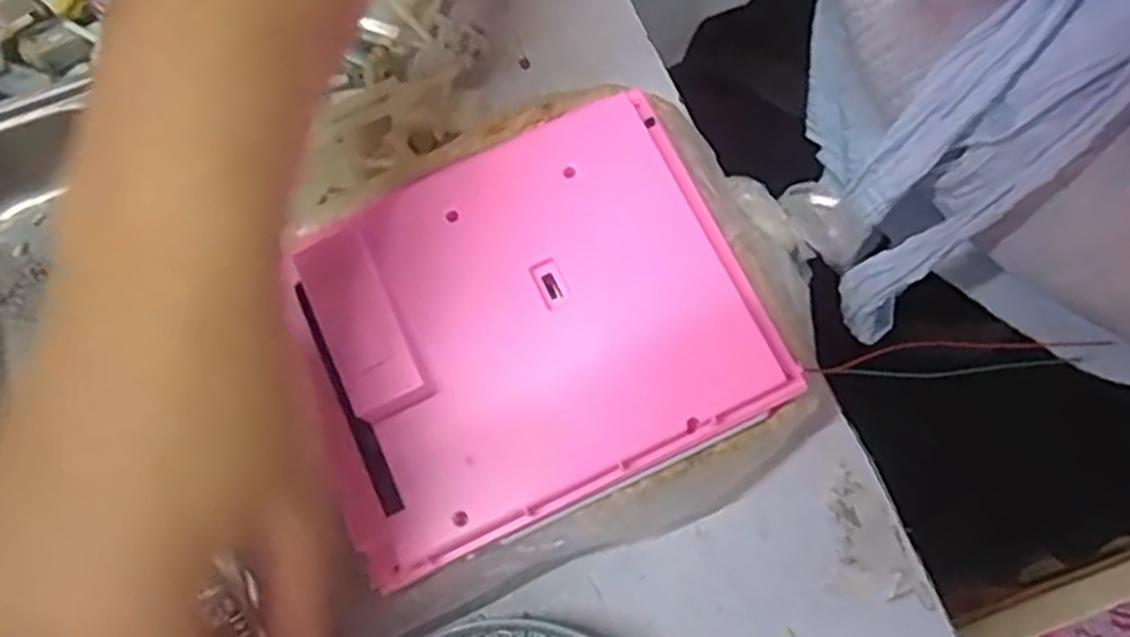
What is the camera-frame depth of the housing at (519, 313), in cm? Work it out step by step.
Edge pixels: (343, 517), (770, 319)
Physical span across the view ≈ 16.3 cm
Apparent span = √((770 − 343)² + (517 − 319)²) = 471 px
Focal length ≈ 800 px
Distance = focal length × physical span ÷ apparent span = 800 × 16.3 ÷ 471 = 27.7 cm
